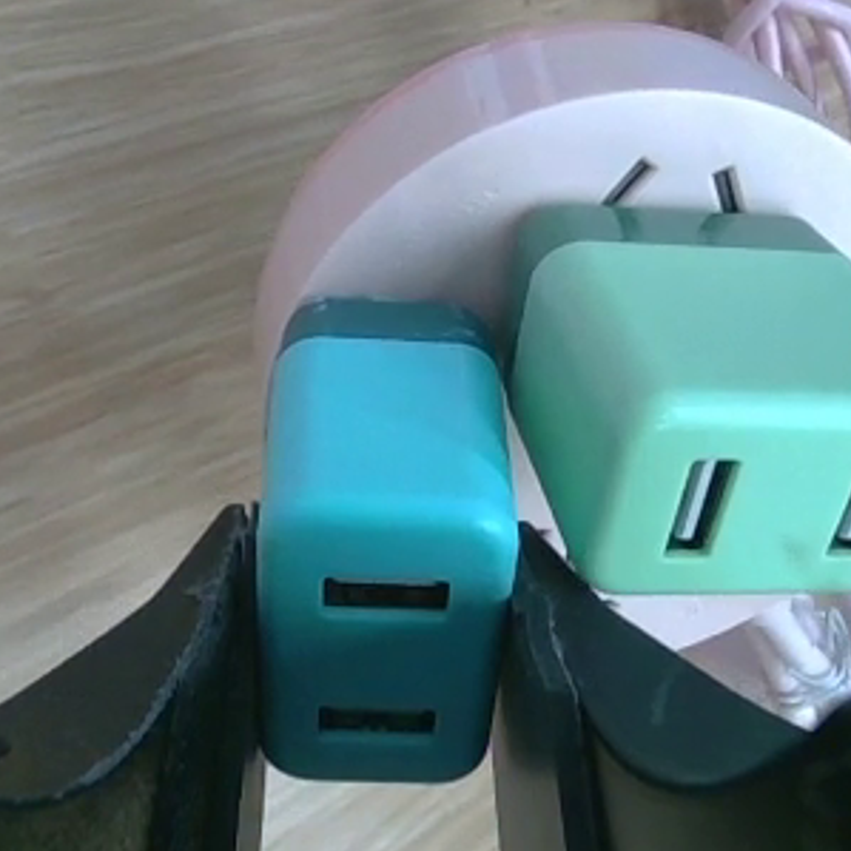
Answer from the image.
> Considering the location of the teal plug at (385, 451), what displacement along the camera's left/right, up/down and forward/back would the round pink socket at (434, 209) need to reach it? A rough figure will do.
Left by 0 inches / down by 1 inch / back by 1 inch.
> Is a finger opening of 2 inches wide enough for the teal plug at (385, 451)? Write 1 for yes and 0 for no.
1
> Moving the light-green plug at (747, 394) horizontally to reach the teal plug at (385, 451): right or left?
Left.
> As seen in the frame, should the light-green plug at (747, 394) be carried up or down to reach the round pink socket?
Up.
